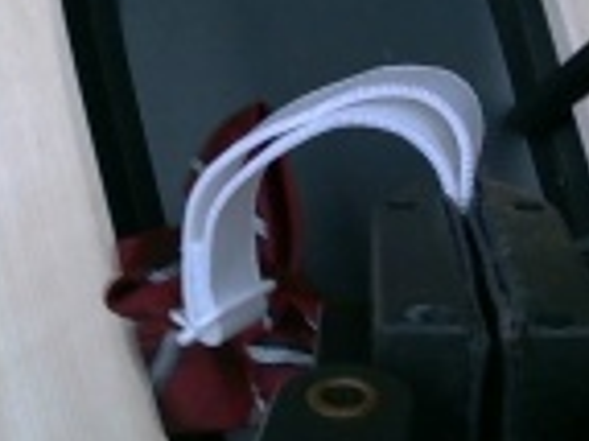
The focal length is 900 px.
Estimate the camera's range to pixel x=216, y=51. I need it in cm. 32.4 centimeters
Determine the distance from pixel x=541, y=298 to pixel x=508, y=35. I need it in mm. 258 millimeters
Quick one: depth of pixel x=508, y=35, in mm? 320 millimeters
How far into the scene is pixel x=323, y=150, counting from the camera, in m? 0.320 meters
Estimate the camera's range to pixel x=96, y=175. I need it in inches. 12.9 inches
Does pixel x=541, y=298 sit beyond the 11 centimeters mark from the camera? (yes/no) No
